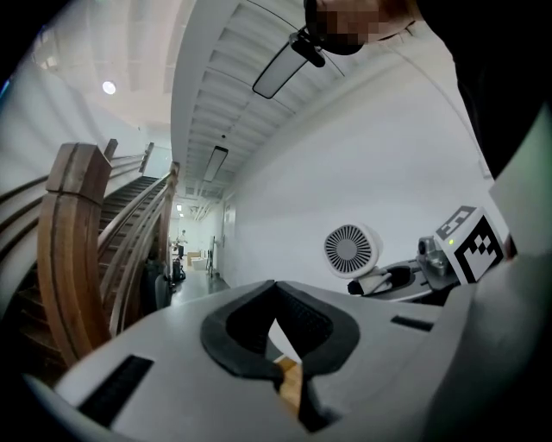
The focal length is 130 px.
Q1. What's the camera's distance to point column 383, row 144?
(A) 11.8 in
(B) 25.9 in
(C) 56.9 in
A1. (B) 25.9 in

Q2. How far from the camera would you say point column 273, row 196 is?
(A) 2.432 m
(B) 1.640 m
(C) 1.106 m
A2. (B) 1.640 m

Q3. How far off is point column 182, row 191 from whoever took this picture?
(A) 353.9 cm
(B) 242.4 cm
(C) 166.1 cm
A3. (A) 353.9 cm

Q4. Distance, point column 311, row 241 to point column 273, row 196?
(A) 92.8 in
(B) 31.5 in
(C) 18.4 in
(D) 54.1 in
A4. (B) 31.5 in

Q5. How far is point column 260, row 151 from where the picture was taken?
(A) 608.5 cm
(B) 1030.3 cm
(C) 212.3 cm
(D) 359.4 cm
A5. (C) 212.3 cm

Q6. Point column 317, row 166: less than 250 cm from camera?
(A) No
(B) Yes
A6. (B) Yes

